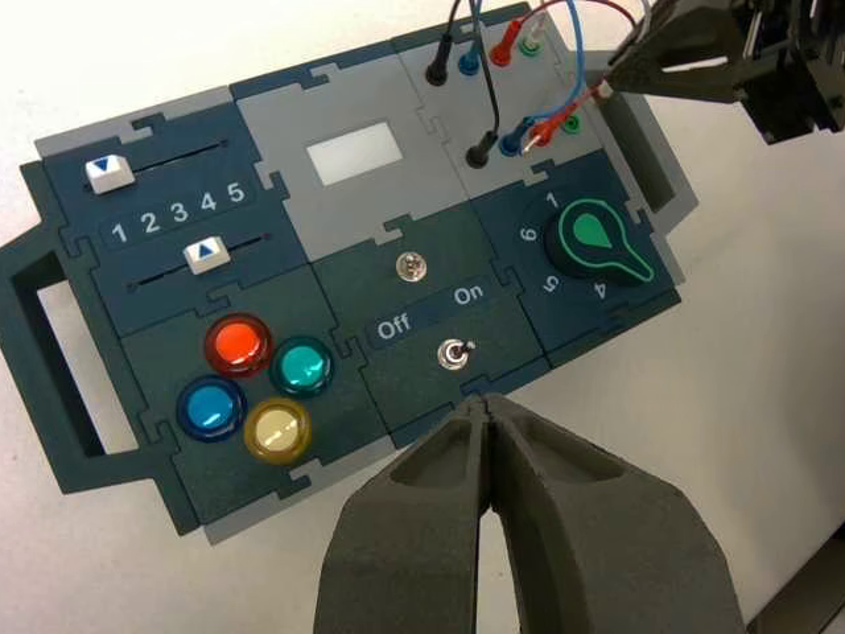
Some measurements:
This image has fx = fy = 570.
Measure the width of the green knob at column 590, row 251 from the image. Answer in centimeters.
4.4 cm
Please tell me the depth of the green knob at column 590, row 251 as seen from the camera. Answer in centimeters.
32.2 cm
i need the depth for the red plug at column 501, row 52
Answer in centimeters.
34.8 cm
